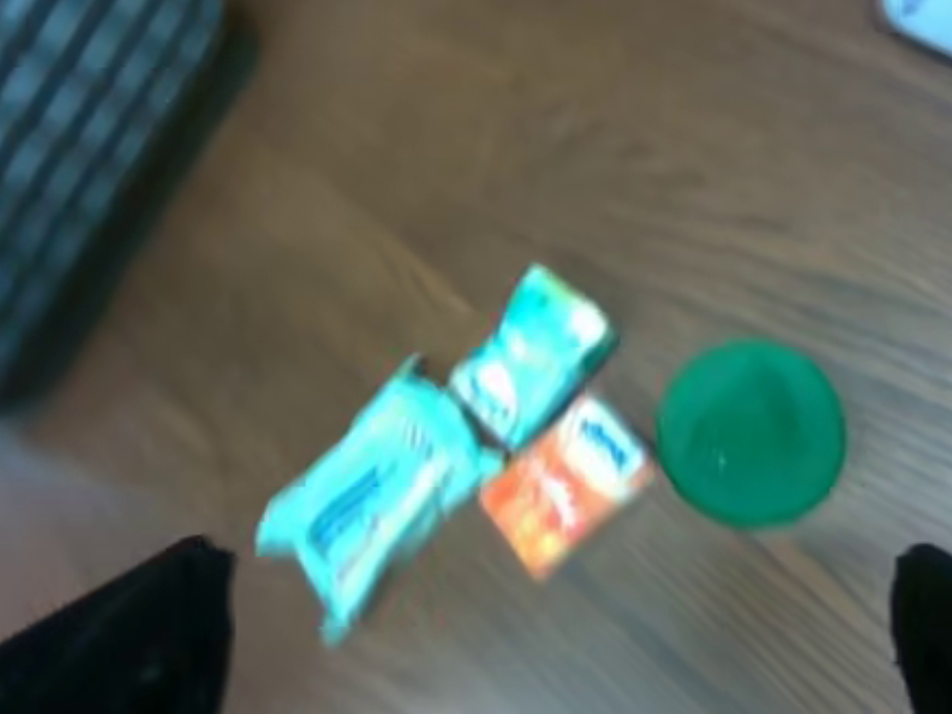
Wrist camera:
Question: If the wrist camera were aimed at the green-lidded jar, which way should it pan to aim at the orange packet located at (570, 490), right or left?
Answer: Left

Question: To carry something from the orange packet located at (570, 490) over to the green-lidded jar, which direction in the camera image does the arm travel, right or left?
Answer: Right

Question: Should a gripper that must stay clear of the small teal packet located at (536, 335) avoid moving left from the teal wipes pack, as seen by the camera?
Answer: No

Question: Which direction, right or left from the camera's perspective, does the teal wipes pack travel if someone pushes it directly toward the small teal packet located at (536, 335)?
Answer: Right

